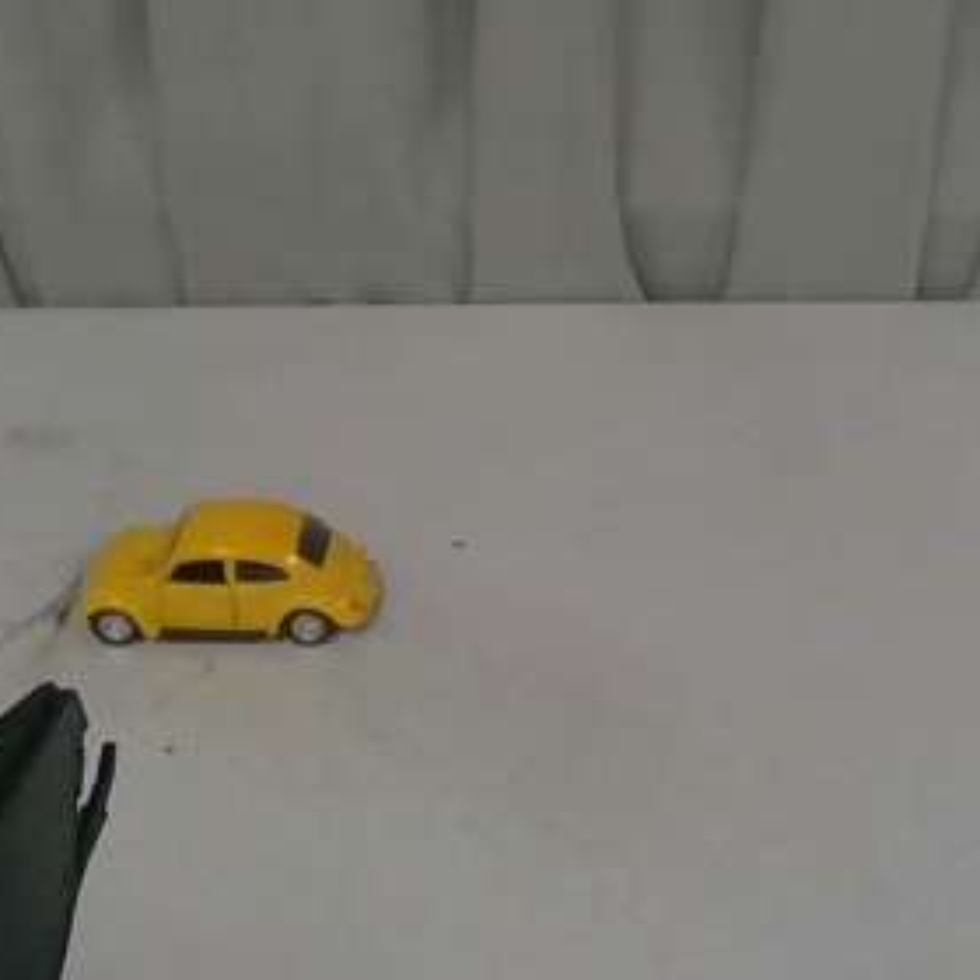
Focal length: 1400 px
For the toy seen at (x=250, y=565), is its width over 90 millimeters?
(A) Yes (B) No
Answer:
B
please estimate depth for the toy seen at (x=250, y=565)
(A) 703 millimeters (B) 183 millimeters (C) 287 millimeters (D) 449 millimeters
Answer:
D
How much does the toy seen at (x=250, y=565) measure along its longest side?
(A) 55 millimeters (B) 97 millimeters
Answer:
B
